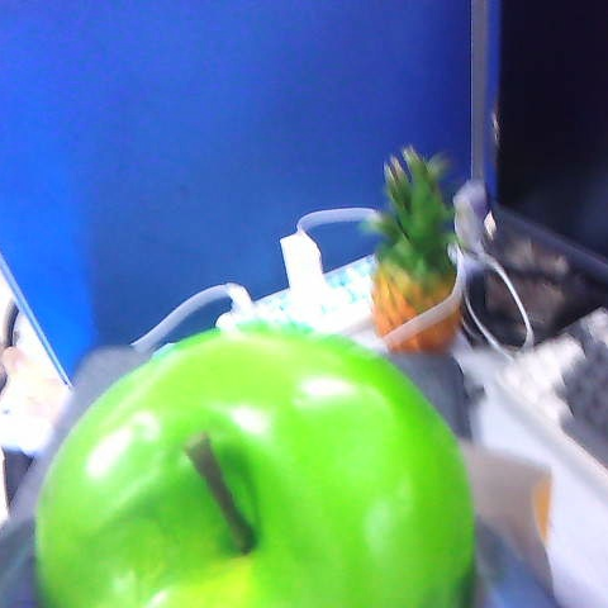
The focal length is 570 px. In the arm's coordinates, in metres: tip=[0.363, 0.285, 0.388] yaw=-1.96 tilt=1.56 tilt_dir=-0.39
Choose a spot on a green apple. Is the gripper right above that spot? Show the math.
Green apple: pixel (257, 489)
Spot straight below the gripper: (254, 526)
Offset right in the picture: about 0.004 m
Offset up in the picture: about -0.006 m, after correcting for the viewing angle (in raw pixels, the point is above the landing spot)
Picture right, in the arm's axes = (cos(yaw), sin(yaw)) = (cos(-1.96), sin(-1.96)) = (-0.379, -0.925)
Picture up, in the arm's axes = (-sin(yaw), cos(yaw)) = (0.925, -0.379)
Move = offset right * picture right + offset up * picture up = 0.004 * (-0.379, -0.925) + (-0.006) * (0.925, -0.379) = (-0.007, -0.001) m
Target = tip + move = (0.363, 0.285) + (-0.007, -0.001) = (0.356, 0.284) m
Length of the move = sqrt((-0.007)^2 + (-0.001)^2) = 0.007 m
Lined up (within 0.02 m)? 0.007 < 0.02, so yes
